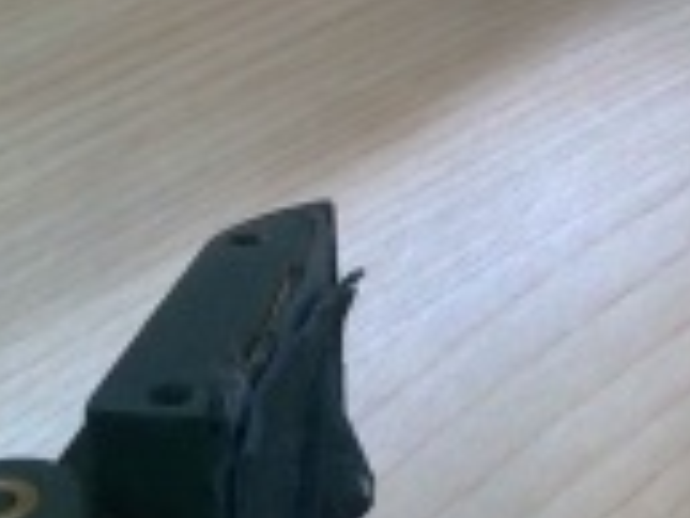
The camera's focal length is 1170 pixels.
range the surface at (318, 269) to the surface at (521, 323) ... 3.0 inches
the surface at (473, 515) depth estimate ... 6.1 inches
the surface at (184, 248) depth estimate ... 6.6 inches
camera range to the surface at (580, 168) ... 7.0 inches
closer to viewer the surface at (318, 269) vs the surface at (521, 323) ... the surface at (318, 269)
